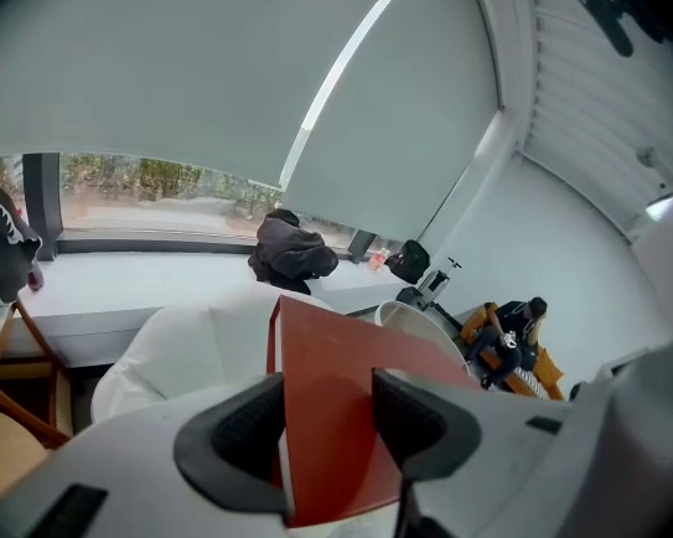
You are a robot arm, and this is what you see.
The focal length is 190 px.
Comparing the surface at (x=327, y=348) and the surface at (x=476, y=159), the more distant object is the surface at (x=476, y=159).
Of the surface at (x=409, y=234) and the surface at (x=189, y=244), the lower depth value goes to the surface at (x=189, y=244).
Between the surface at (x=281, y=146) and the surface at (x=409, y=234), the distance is 1464 mm.
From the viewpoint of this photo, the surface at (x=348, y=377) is 104 mm away.
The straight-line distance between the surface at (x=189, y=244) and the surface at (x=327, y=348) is 796 mm.
